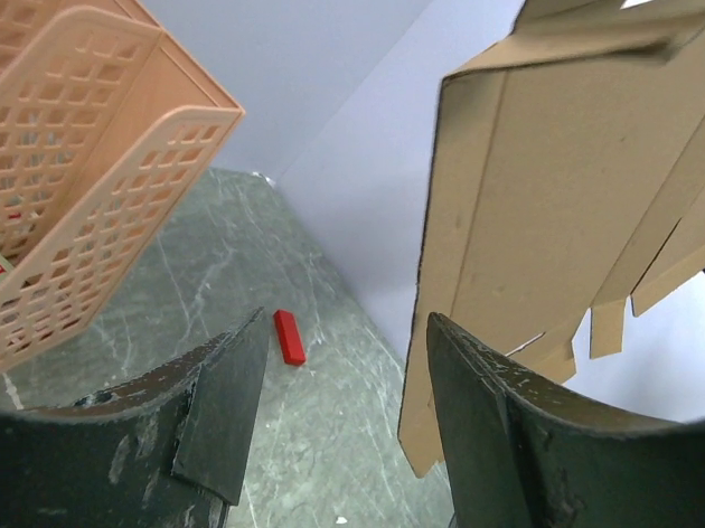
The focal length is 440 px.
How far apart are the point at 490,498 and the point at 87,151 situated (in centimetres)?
38.5

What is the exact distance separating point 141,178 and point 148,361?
235 mm

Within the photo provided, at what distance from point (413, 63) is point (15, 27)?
676 mm

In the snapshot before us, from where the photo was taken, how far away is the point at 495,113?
12.8cm

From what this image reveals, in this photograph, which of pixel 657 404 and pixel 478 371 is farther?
pixel 657 404

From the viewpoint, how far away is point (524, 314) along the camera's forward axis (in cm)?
23.7

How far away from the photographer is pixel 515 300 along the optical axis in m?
0.22

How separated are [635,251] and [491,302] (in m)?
0.11

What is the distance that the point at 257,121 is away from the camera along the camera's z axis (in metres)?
0.81

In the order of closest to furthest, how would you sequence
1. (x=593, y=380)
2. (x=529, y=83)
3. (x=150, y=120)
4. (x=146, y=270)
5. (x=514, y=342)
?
(x=529, y=83) → (x=514, y=342) → (x=150, y=120) → (x=146, y=270) → (x=593, y=380)

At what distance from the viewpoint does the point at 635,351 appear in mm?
707

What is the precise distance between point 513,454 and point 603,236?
186 millimetres

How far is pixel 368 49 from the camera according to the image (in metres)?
0.83

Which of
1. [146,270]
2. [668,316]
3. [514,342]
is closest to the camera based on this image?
[514,342]

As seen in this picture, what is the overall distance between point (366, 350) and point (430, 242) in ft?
2.10

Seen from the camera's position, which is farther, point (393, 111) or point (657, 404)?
point (393, 111)

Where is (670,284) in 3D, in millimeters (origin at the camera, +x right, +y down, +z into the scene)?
(231, 15, 315)

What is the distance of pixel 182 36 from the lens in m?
0.59

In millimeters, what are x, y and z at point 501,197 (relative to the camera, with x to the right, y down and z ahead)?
(54, -24, 157)

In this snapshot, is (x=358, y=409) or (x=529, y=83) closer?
(x=529, y=83)

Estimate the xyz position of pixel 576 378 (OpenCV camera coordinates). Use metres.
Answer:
(0.386, 0.198, 0.749)

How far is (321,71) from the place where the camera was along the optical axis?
2.624 ft

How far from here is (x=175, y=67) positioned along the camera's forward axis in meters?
0.32
